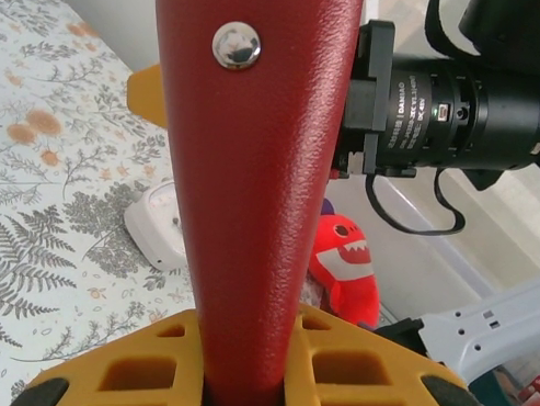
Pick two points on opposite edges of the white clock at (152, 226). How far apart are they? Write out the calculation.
Actual size ≈ 8.4 cm
Edges: (147, 191), (160, 269)
Size in pixels = sqrt((160 - 147)^2 + (269 - 191)^2) = 79 px
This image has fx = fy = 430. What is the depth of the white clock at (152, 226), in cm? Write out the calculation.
Depth = focal length * actual size / size in pixels = 430 * 8.4 / 79 = 45.7 cm
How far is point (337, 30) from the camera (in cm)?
6.0
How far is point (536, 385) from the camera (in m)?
0.789
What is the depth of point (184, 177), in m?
0.063
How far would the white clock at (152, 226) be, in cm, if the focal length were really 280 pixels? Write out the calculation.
Depth = focal length * actual size / size in pixels = 280 * 8.4 / 79 = 29.8 cm
